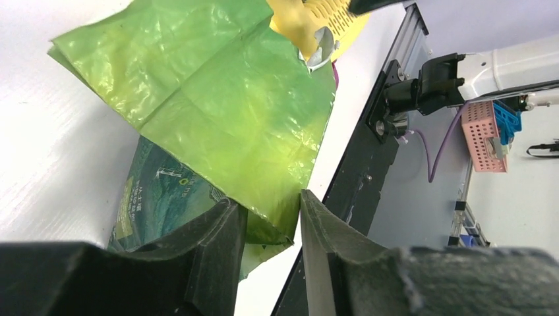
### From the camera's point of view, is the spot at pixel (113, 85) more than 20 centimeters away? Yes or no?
no

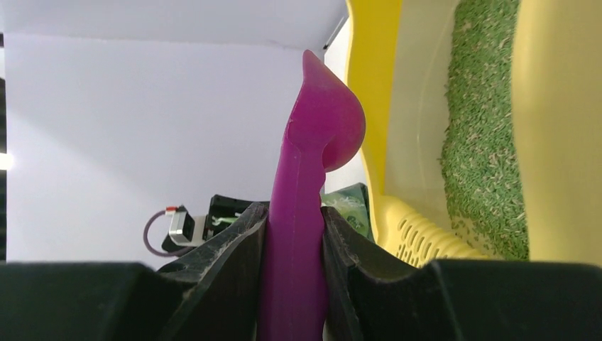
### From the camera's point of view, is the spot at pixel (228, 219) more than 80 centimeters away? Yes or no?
no

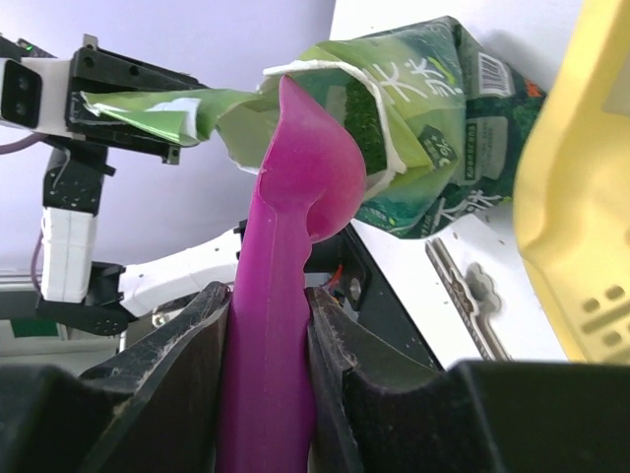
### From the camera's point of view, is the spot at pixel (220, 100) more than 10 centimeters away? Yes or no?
yes

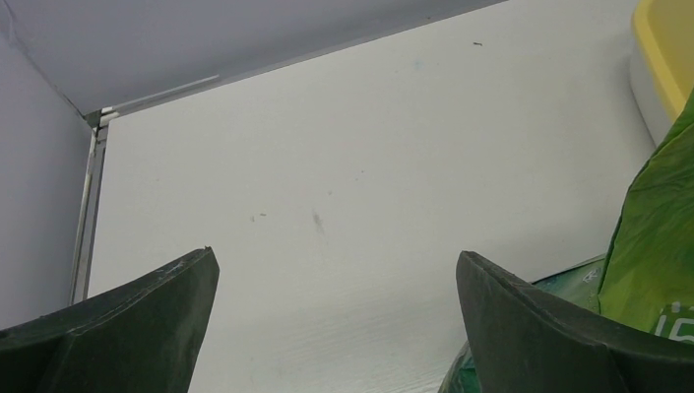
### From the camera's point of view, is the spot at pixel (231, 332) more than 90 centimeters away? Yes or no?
no

